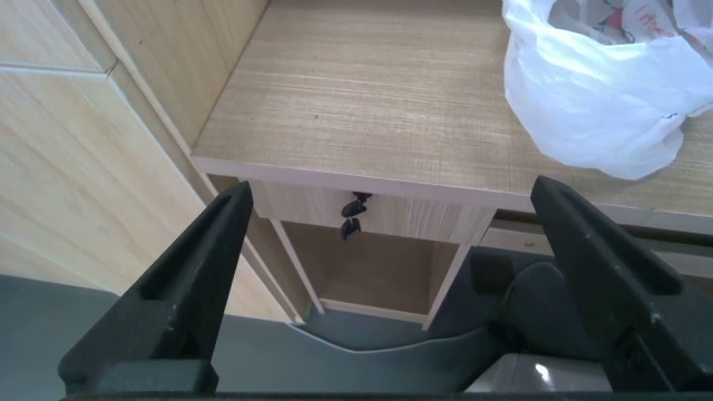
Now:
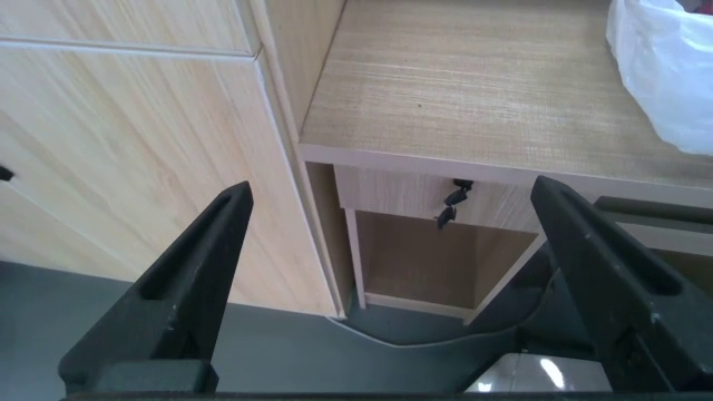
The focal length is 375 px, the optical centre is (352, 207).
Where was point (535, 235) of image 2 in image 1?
[456, 245]
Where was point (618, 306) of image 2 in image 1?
on the gripper
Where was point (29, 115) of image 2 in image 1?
out of view
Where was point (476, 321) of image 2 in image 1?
[432, 326]
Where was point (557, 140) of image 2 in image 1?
[447, 152]
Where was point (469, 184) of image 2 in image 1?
[366, 196]
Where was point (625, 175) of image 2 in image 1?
[508, 187]
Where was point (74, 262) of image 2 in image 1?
[27, 269]
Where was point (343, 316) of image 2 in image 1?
[301, 322]
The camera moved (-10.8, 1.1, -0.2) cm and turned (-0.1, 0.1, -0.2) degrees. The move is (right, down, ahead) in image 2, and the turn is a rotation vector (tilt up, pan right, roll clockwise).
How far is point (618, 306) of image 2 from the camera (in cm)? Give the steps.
In image 1: it moves with the camera, so can't triangulate
Depth: about 8.5 cm
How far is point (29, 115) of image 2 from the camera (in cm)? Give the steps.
In image 1: out of view, so can't triangulate
Depth: about 38.2 cm
